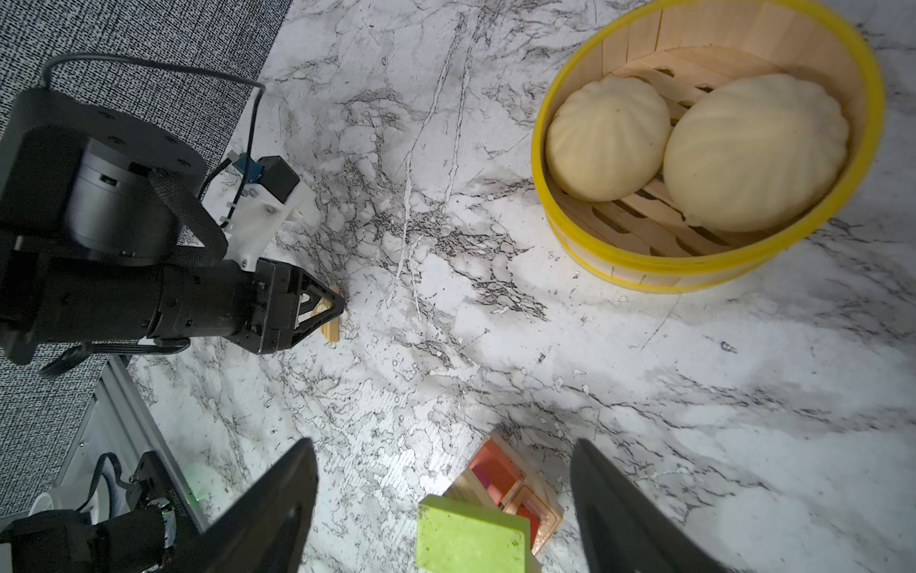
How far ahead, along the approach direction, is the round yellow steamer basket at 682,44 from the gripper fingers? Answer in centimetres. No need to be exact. 20 centimetres
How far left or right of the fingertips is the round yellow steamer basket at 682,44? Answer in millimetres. 166 millimetres right
